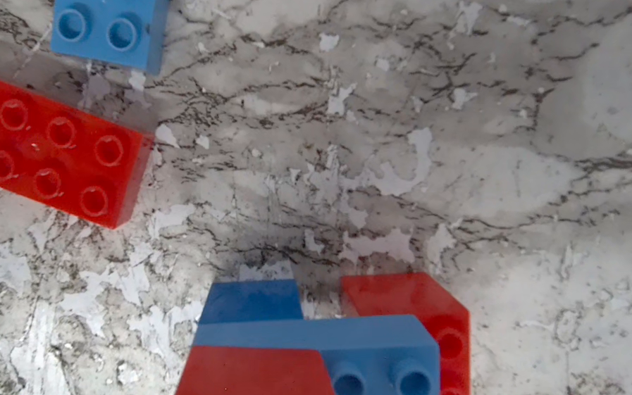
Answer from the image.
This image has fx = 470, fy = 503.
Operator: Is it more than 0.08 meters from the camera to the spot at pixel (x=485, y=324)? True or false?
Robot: true
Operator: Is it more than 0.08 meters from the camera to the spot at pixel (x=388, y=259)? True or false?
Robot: true
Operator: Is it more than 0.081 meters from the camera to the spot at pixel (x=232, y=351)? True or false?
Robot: true
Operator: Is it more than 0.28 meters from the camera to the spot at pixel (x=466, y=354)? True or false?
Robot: false
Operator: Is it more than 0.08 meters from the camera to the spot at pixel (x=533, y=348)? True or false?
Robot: true
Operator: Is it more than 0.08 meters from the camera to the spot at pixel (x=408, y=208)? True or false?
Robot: true
